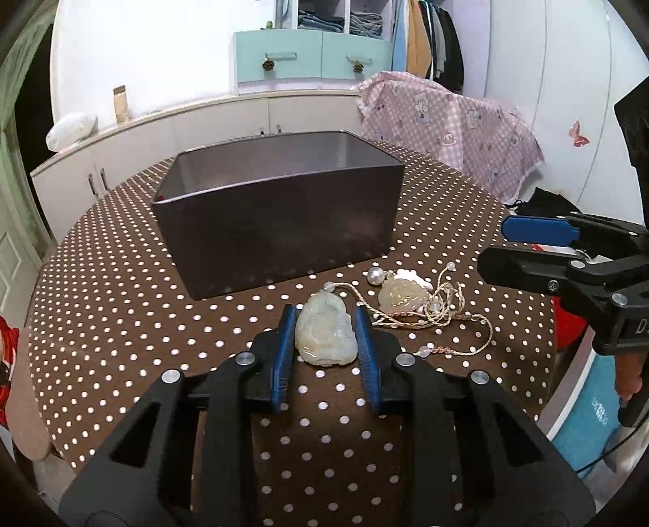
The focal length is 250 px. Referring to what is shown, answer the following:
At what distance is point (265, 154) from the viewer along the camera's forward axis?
185 mm

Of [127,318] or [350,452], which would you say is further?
[127,318]

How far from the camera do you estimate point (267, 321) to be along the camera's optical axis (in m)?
0.129

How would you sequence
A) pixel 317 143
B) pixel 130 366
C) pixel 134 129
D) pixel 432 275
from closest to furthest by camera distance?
pixel 130 366
pixel 432 275
pixel 317 143
pixel 134 129

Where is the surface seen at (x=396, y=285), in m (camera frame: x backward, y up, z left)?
(-0.145, -0.020, -0.041)

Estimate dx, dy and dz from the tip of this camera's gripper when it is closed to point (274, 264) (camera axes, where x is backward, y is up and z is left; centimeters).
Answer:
(-1.0, 2.7, 2.9)

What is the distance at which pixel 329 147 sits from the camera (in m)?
0.201

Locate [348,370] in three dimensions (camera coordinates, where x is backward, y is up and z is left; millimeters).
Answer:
(-110, -57, -10)

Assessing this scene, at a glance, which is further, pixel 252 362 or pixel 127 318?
pixel 127 318

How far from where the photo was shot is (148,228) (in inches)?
7.66

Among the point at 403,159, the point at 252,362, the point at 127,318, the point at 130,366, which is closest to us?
the point at 252,362

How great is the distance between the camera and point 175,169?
142 mm

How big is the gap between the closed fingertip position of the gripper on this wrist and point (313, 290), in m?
0.022

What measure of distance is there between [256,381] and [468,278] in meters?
0.156

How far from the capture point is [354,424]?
0.089 m

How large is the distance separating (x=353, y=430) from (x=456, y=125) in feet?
2.755

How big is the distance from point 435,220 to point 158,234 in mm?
253

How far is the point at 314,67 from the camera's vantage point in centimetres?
86.7

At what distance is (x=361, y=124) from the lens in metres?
1.018

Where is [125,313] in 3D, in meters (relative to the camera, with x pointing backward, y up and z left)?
(-0.121, -0.041, 0.130)

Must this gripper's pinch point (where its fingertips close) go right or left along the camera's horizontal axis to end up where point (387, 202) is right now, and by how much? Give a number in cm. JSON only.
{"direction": "right", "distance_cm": 3.6}

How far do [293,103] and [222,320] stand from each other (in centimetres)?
95.3

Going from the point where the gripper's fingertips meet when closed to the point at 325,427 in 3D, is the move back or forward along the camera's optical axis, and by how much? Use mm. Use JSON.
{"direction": "back", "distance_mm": 43}

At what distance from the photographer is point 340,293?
0.482ft

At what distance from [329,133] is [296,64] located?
941 mm

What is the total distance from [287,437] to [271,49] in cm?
112.5

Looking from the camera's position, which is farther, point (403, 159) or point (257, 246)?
point (403, 159)
